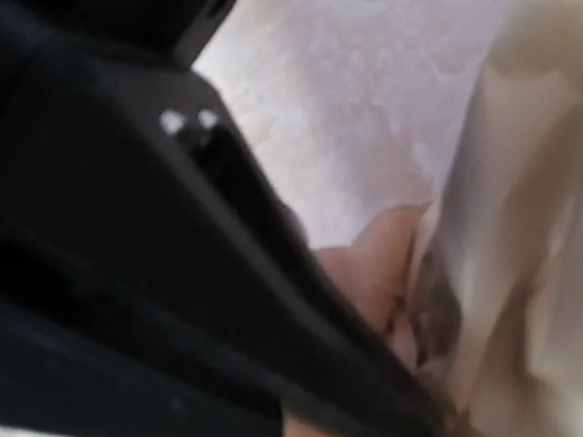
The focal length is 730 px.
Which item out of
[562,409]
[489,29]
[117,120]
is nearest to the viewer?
[117,120]

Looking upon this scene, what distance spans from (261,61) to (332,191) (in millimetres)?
80

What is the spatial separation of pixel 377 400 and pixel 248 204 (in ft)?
0.134

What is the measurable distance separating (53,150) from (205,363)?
0.035 meters

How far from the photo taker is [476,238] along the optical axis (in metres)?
0.122

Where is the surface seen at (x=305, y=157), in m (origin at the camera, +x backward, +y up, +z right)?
(-0.243, 0.021, 0.005)

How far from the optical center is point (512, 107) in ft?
0.403

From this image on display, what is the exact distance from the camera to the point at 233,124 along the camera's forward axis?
13.1 centimetres

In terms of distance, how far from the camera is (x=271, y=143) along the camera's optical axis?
0.256 m

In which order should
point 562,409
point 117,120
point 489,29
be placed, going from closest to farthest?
point 117,120, point 562,409, point 489,29

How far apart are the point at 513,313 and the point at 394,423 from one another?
0.128 feet

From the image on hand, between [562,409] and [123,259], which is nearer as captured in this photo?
[123,259]

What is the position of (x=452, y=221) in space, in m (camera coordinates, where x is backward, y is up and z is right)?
(-0.127, -0.001, 0.029)

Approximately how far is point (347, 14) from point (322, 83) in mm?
32

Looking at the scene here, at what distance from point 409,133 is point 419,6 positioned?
0.182 feet

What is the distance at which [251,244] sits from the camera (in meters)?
0.093

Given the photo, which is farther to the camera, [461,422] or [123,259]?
[461,422]

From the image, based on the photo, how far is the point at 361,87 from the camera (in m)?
0.244

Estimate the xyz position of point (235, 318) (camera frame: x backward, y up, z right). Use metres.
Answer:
(-0.091, -0.012, -0.007)

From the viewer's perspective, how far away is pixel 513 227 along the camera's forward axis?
0.407 ft

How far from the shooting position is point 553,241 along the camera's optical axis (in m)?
0.130

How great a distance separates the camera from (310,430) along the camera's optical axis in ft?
0.321

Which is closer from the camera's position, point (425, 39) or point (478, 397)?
point (478, 397)
